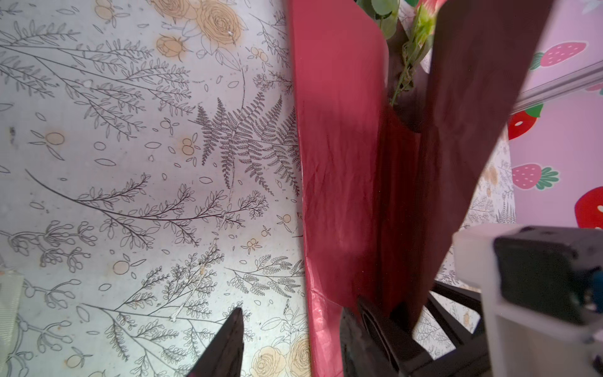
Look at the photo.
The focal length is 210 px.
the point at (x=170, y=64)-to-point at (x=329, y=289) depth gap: 33 millimeters
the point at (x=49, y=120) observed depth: 134 millimeters
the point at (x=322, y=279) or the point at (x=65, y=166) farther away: the point at (x=322, y=279)
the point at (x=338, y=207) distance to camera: 224 millimeters
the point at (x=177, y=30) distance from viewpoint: 185 millimeters
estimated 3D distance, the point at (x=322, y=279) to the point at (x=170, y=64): 228 millimeters
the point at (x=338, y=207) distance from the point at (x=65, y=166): 218 millimeters
